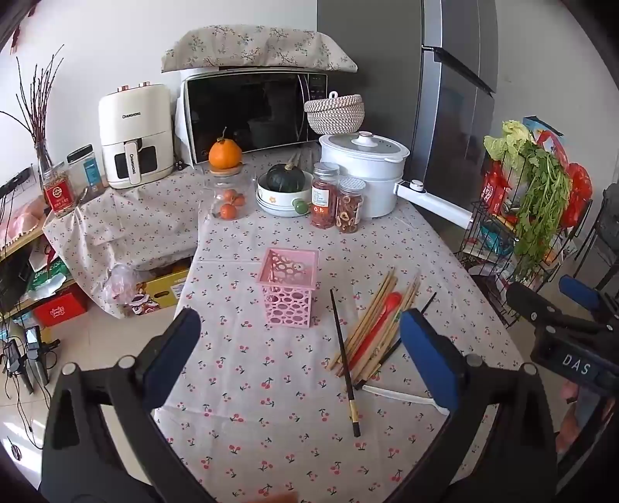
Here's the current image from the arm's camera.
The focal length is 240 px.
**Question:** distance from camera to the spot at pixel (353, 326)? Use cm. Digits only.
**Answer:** 35

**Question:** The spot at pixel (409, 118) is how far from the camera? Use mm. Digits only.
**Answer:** 641

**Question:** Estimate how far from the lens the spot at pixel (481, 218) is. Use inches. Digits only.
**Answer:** 22

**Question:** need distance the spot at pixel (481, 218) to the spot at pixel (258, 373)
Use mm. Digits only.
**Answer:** 696

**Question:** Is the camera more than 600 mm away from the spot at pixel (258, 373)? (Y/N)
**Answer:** N.

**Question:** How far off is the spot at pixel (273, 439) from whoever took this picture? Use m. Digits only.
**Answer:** 0.21

